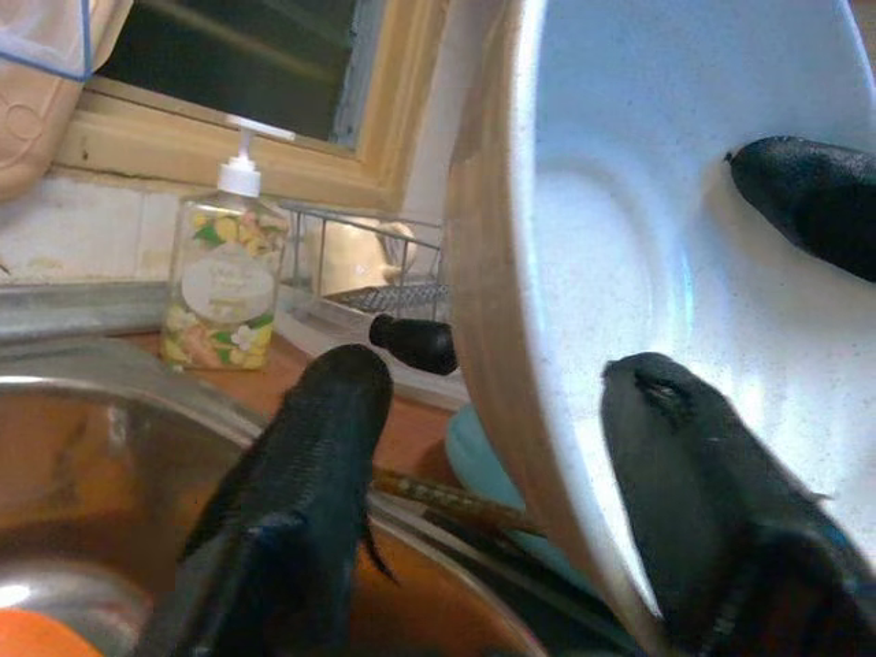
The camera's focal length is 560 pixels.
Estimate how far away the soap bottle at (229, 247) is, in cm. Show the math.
True size: about 17.3 cm
Endpoints: (210, 367), (248, 131)
Size in pixels = sqrt((248 - 210)^2 + (367 - 131)^2) = 239 px
Distance = focal length * true size / size in pixels = 560 * 17.3 / 239 = 40.5 cm
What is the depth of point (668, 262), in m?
0.172
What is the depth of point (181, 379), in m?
0.372
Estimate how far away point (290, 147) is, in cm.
65.3
